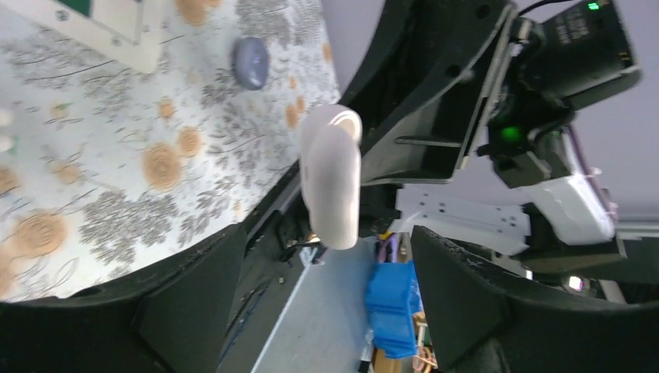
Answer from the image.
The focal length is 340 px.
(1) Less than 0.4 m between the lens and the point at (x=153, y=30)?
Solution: yes
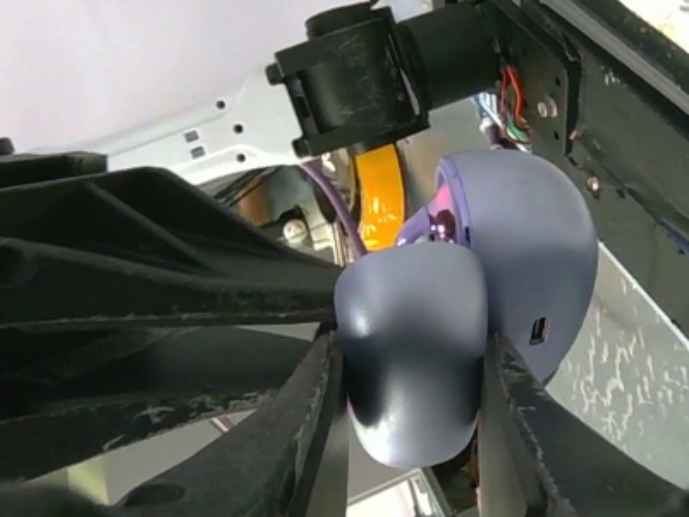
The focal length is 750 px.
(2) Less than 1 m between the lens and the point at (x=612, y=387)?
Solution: yes
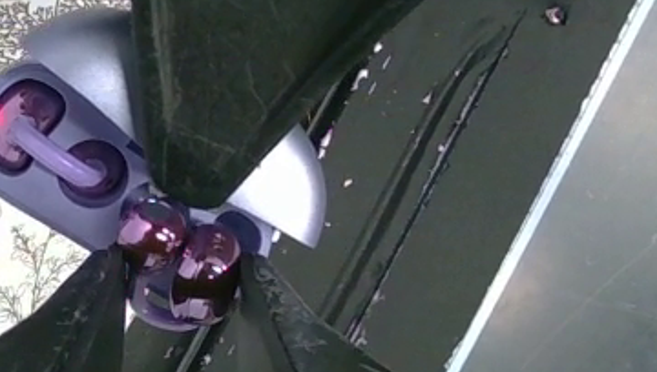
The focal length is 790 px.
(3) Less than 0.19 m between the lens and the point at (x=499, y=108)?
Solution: no
